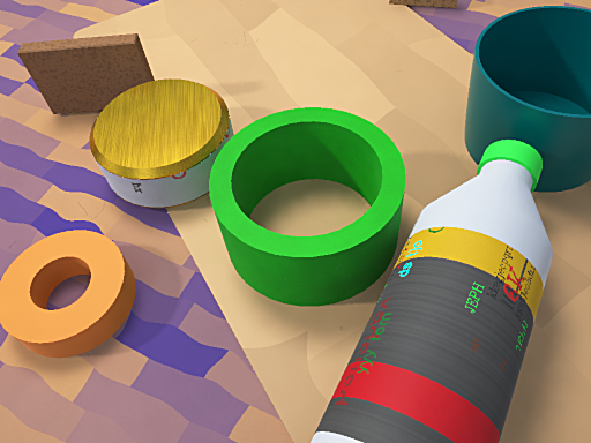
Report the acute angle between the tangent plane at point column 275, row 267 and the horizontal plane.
90 deg.
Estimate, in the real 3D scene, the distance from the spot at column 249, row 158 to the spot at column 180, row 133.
2.0 in.
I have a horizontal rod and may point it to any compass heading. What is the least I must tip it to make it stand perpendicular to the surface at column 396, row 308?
49 deg.
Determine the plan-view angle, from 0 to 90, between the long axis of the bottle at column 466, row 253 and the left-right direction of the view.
62 deg.
